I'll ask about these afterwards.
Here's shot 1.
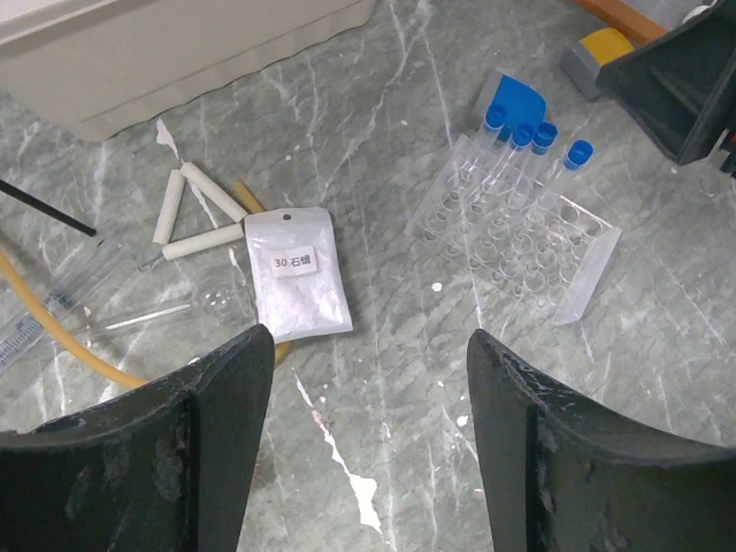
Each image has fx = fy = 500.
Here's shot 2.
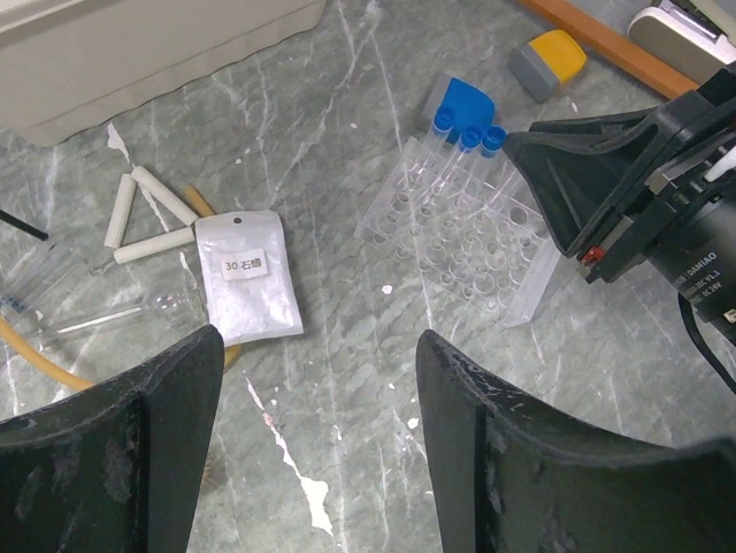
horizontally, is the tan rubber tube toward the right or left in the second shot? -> left
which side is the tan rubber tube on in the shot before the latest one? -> left
